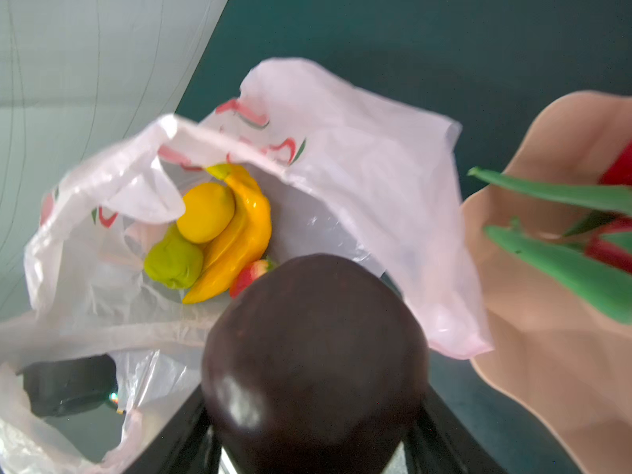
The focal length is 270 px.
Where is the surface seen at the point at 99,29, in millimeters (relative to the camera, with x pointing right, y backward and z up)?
(-369, -435, 331)

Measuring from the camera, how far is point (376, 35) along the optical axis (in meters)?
0.344

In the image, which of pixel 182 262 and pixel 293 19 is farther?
pixel 293 19

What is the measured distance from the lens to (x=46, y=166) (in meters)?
0.479

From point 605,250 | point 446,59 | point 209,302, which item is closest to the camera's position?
point 605,250

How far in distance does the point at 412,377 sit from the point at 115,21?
25.70 inches

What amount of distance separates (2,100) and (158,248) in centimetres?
37.5

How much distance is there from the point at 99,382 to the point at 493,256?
0.483 metres

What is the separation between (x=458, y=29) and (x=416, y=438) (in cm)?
37.0

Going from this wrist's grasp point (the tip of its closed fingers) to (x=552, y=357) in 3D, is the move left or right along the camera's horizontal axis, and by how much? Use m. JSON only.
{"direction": "right", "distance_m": 0.178}

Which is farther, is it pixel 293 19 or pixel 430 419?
pixel 293 19

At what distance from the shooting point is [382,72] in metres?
0.331

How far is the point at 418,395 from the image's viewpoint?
0.249ft

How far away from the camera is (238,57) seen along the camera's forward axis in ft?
1.550

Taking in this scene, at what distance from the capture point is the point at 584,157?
20.7 centimetres

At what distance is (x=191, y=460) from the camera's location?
72 mm

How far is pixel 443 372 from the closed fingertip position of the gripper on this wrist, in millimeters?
214

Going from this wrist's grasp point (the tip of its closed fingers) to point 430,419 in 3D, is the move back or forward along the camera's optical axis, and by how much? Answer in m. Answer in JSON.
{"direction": "back", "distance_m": 0.023}

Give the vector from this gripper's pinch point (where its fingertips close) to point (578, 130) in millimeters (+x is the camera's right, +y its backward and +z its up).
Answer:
(192, -99, 120)

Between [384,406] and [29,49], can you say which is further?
[29,49]

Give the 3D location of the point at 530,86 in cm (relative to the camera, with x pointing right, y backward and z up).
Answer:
(20.4, -25.6, 13.5)

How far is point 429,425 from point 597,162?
9.82 inches

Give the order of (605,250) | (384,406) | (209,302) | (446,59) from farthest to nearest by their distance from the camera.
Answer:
(209,302) > (446,59) > (605,250) > (384,406)

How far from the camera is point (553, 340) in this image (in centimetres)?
20.8

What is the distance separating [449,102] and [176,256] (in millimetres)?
356

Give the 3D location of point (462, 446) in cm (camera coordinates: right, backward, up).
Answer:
(3.4, -6.4, -4.5)

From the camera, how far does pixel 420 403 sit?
0.076 m
